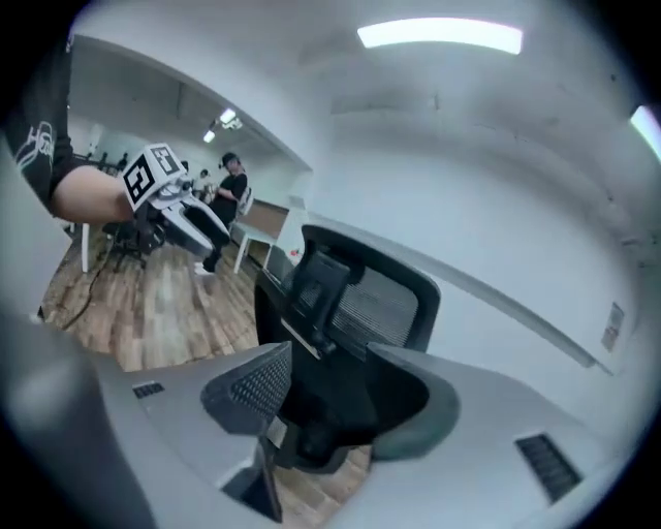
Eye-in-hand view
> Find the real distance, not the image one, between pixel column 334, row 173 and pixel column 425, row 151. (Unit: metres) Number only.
1.36
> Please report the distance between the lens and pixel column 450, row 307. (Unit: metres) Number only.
1.42
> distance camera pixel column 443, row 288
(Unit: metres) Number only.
1.49
